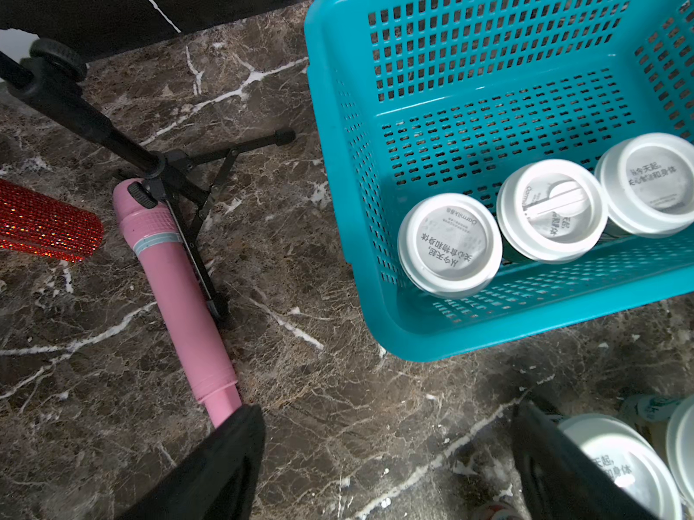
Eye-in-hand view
> If you stood where the camera is, facing the same way, which way, right or left, would you turn your head to look straight at the basket near (459, 91)?
Options: right | left
right
> Relative to the black tripod stand near (43, 80), is steering to the left a move away from or toward it?
Options: toward | away from
toward
